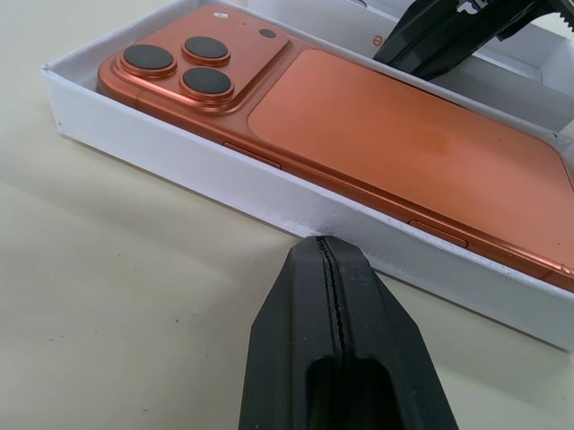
- Tell me how far into the scene the white box @ (224, 170) sits, measured from the camera. It may not be in the frame, in which case answer 'skip'.
- Roughly 9.4 centimetres.
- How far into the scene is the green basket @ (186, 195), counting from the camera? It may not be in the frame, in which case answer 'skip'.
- skip
